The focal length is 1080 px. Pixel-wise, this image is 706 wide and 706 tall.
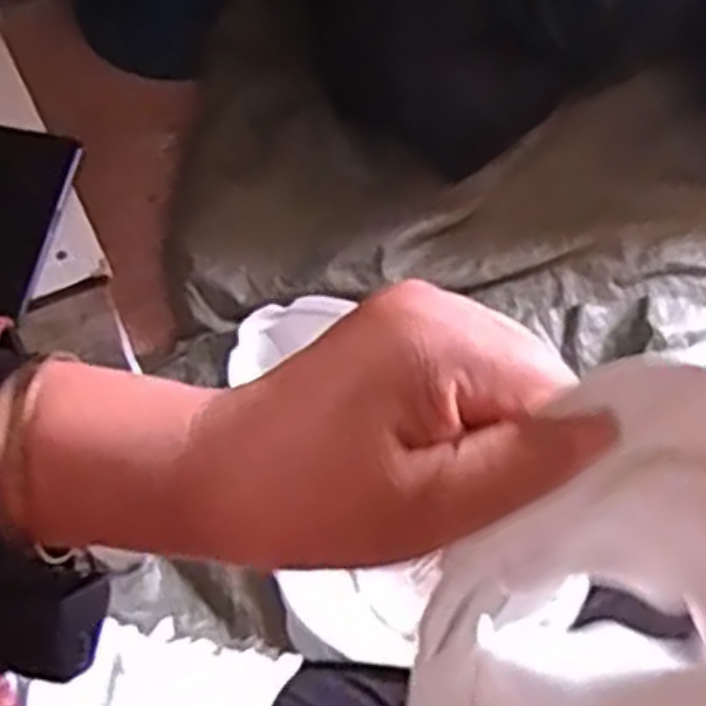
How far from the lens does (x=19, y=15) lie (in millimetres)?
1120

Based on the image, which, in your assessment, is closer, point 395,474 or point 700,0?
point 395,474

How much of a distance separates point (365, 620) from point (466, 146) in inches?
24.27

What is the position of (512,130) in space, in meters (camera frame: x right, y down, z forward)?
(0.167, -0.233, 1.106)

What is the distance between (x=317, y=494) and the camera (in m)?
0.294

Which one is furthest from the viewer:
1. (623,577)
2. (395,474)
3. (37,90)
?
(37,90)

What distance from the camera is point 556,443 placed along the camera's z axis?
29.1 centimetres

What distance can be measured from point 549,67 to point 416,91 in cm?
13.5

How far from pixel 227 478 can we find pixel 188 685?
206 millimetres

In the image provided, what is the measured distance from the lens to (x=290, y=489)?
29.6 centimetres

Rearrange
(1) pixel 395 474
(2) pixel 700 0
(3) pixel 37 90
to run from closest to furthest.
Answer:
(1) pixel 395 474 < (2) pixel 700 0 < (3) pixel 37 90

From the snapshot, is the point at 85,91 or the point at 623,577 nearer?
the point at 623,577

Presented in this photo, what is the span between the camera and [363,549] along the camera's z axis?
0.300 meters

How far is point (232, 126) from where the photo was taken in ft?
3.477

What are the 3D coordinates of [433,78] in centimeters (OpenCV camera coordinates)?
(7.9, -27.0, 104.0)

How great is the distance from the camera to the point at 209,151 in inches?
42.25

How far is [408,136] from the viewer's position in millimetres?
1084

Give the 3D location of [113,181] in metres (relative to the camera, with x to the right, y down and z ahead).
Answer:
(-0.244, -0.175, 1.097)

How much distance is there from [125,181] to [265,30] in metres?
0.215

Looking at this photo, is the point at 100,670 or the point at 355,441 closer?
the point at 355,441

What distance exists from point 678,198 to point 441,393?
91.7 cm

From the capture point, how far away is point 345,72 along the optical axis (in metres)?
1.038

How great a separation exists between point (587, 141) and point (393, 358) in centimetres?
88.9
